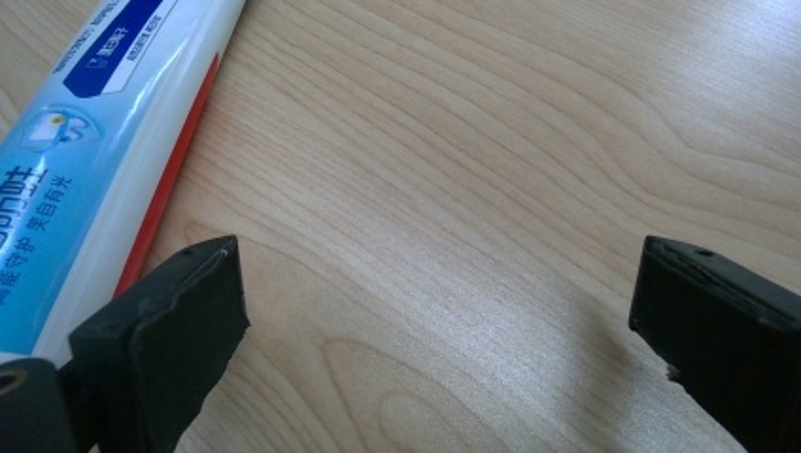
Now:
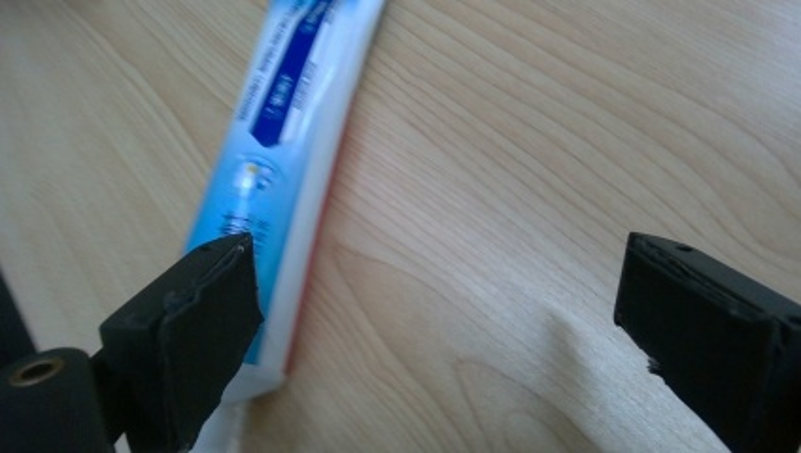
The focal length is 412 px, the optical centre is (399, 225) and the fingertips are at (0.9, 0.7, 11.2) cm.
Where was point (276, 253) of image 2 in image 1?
[80, 217]
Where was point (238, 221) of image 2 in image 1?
[27, 178]
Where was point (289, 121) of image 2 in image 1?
[117, 72]
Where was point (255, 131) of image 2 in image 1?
[72, 81]
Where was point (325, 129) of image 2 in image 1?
[171, 86]
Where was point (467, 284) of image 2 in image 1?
[340, 253]
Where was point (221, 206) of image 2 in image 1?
[8, 162]
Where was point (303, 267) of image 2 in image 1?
[126, 237]
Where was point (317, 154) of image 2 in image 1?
[156, 111]
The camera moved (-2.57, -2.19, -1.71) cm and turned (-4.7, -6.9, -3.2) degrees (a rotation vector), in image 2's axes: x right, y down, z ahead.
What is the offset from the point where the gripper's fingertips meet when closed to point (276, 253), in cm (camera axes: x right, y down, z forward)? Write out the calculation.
Same point in image 1: (80, 217)
Lens distortion: small
Without the rotation = (80, 217) rotated by (4.7, 6.9, 3.2) degrees = (153, 170)
Disparity in x = 153 − 276 = -123 px
Pixels from centre = 153 − 399 = -246 px
Depth = (focal length × move right − pixels from centre × move ahead) ÷ disparity = (412 × (-2.57) − (-246) × (-1.71)) ÷ (-123) = (-1058.84 − 420.66) ÷ (-123) = -1479.5 ÷ (-123) = 12.0 cm
Right of the camera = (x − centre x) × depth ÷ focal length = (276 − 399) × 12.0 ÷ 412 = -3.6 cm
Down from the camera = (y − centre y) × depth ÷ focal length = (253 − 225) × 12.0 ÷ 412 = 0.8 cm
From the fingertips = (right, down, depth) − fingertips = (-3.6, 0.8, 12.0) − (0.9, 0.7, 11.2) = (-4.5, 0.1, 0.8) cm
Would the fingertips close on that exact spot? maybe
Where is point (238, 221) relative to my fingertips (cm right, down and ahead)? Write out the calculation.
Same point in image 1: (27, 178)
Lens distortion: small
Without the rotation = (27, 178) rotated by (4.7, 6.9, 3.2) degrees = (108, 131)
Disparity in x = 108 − 238 = -130 px
Pixels from centre = 108 − 399 = -291 px
Depth = (focal length × move right − pixels from centre × move ahead) ÷ disparity = (412 × (-2.57) − (-291) × (-1.71)) ÷ (-130) = (-1058.84 − 497.61) ÷ (-130) = -1556.45 ÷ (-130) = 12.0 cm
Right of the camera = (x − centre x) × depth ÷ focal length = (238 − 399) × 12.0 ÷ 412 = -4.7 cm
Down from the camera = (y − centre y) × depth ÷ focal length = (221 − 225) × 12.0 ÷ 412 = -0.1 cm
From the fingertips = (right, down, depth) − fingertips = (-4.7, -0.1, 12.0) − (0.9, 0.7, 11.2) = (-5.6, -0.8, 0.8) cm
Would the fingertips close on that exact spot? no
